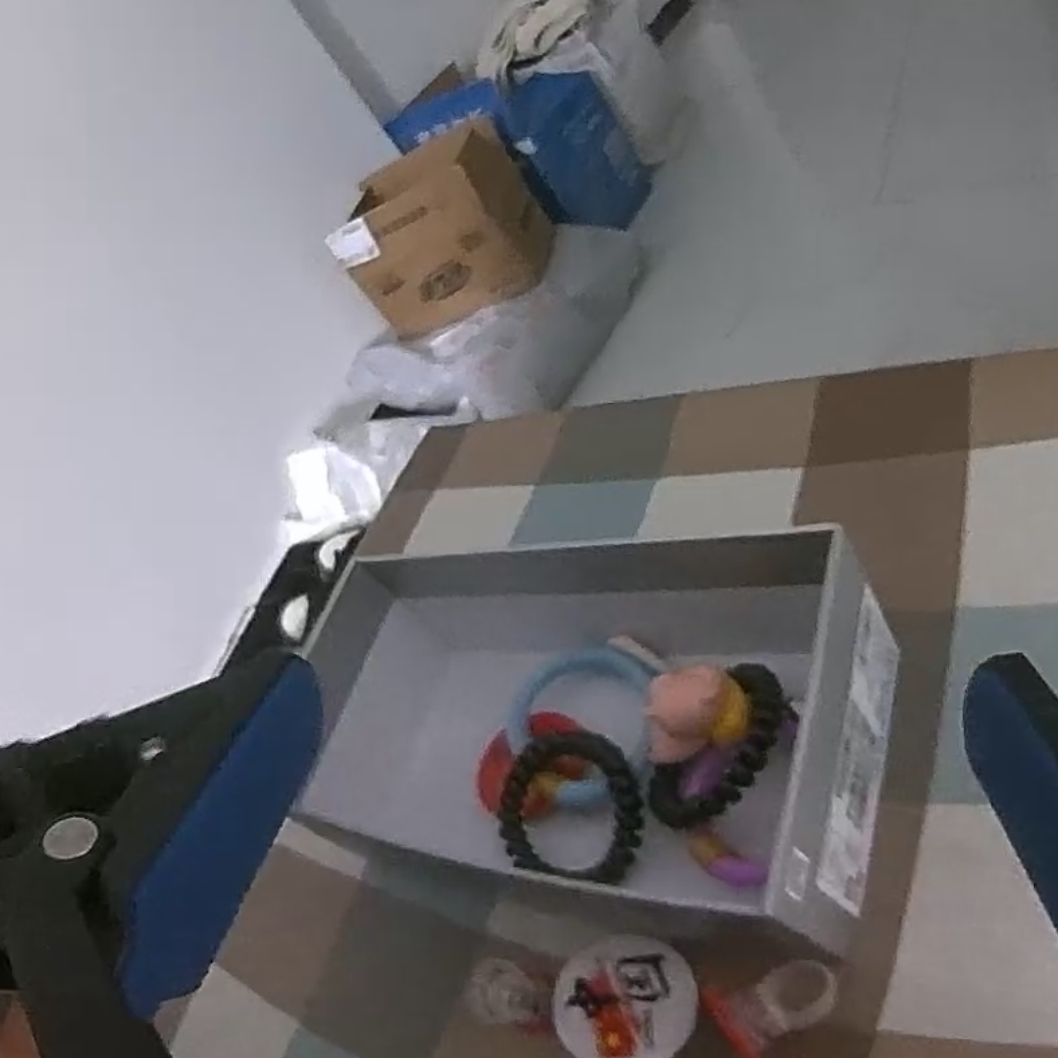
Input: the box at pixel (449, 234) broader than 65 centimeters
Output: No
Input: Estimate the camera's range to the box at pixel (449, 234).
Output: 44.0 inches
